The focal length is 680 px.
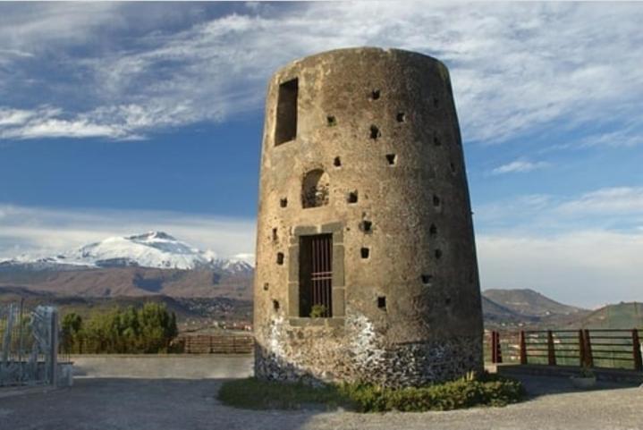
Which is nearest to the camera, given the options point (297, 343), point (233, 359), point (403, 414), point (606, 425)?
point (606, 425)

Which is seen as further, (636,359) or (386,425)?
(636,359)

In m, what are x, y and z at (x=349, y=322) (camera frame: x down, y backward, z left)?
(2.83, -17.92, -0.73)

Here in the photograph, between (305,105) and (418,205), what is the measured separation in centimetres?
449

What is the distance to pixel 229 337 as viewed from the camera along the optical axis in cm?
3108

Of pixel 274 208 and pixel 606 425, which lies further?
pixel 274 208

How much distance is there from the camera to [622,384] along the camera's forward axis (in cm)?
1955

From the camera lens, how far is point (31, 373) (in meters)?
21.5

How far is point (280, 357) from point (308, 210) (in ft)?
13.7

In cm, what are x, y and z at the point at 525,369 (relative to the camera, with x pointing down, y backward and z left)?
(538, -2364, -709)

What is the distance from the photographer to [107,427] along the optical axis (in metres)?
14.0

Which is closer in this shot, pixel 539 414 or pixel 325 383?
pixel 539 414

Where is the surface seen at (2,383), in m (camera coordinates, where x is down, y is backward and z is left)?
(5.04, -20.39, 9.57)

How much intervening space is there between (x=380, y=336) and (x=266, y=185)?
5.97 meters

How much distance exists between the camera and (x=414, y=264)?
17953mm

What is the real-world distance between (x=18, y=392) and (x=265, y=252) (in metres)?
8.25

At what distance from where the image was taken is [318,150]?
19172mm

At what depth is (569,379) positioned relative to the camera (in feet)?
69.3

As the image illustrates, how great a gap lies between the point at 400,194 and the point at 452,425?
6.64 meters

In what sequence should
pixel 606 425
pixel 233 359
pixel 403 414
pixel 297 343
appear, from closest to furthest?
pixel 606 425
pixel 403 414
pixel 297 343
pixel 233 359

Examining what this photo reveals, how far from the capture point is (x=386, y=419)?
49.4 feet

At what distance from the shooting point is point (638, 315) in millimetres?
29203

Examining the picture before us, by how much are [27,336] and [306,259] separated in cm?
1025
